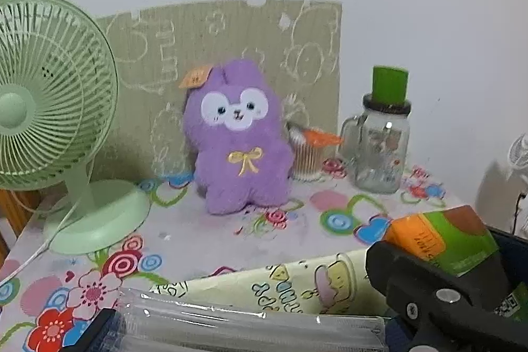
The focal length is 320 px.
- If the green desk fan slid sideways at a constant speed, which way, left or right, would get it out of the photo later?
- Right
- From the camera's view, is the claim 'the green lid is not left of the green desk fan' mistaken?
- No
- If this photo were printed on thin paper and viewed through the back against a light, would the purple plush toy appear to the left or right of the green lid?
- Right
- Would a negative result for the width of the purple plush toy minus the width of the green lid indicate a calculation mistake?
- Yes
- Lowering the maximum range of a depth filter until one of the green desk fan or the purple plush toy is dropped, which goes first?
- The purple plush toy
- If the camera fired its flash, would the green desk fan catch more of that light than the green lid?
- Yes
